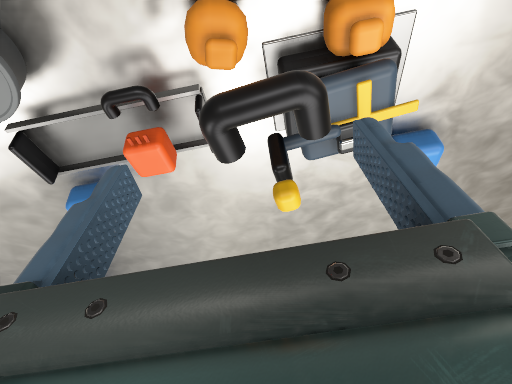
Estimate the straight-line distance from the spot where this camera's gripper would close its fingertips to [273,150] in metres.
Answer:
0.204

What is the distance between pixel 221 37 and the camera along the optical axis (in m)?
0.298

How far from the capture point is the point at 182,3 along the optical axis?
0.320m

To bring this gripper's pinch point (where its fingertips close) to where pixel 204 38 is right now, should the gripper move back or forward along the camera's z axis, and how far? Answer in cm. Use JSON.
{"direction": "forward", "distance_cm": 14.6}

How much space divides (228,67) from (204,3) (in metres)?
0.062

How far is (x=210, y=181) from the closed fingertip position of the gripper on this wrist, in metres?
0.408

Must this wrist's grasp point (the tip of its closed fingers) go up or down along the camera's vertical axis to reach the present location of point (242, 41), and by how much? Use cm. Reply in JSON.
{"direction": "up", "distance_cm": 13.9}

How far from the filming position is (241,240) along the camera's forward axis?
74.0 centimetres

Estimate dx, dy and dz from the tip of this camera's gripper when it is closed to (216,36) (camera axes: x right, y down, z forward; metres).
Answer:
(-0.031, -0.136, 0.145)

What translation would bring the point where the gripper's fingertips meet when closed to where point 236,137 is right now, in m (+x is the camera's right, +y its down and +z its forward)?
(-0.009, -0.031, 0.111)

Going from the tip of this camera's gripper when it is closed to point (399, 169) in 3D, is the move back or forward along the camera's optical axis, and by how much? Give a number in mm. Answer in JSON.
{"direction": "back", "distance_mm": 48}

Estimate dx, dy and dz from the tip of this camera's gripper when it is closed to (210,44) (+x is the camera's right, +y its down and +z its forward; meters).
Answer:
(-0.036, -0.125, 0.137)

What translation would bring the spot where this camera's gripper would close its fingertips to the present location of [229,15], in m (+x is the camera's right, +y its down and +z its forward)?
(-0.018, -0.154, 0.141)

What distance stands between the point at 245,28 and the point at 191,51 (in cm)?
6.1

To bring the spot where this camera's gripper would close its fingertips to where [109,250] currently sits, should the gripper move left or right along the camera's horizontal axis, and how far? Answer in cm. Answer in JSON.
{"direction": "left", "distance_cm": 5.2}

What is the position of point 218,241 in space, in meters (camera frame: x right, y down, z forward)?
(-0.091, 0.120, 0.733)

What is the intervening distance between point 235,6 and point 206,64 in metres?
0.062

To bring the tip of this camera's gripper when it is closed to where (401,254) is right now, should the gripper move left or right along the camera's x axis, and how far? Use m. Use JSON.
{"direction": "right", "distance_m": 0.036}

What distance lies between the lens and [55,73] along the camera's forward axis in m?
0.367

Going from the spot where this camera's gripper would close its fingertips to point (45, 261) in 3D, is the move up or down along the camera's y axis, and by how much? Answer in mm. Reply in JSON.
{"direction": "down", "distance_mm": 39}
